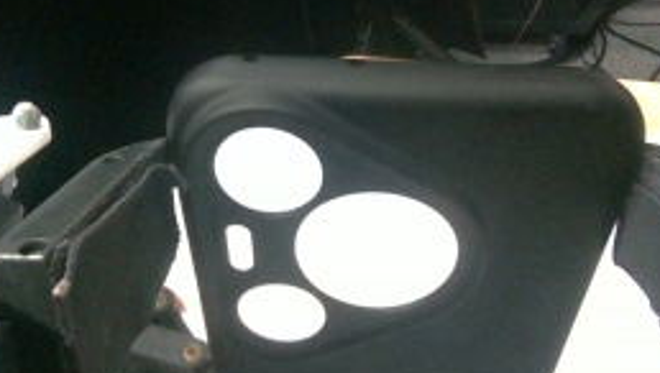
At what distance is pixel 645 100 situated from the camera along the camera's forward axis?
0.432 m

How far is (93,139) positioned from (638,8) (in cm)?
162.2

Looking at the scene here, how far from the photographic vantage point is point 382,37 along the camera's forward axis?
1590 mm

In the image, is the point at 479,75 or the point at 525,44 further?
the point at 525,44

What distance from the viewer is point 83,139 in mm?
1085

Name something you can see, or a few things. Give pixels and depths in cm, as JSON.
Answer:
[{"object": "black phone case", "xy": [400, 246], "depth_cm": 9.0}]

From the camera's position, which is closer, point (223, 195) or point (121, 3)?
point (223, 195)

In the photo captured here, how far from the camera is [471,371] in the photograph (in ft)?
0.343

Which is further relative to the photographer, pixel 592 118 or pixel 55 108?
pixel 55 108

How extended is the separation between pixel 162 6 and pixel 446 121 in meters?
1.203

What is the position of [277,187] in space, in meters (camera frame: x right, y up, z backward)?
(-0.008, 0.000, -0.086)

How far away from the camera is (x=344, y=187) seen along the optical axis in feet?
0.280

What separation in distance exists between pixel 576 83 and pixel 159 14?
1.201 meters

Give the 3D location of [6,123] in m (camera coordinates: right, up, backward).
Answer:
(-0.080, 0.016, -0.137)

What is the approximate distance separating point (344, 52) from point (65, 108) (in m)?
0.829

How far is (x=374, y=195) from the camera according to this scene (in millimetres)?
85

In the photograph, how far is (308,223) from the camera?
0.089m

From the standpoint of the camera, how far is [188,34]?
4.013ft
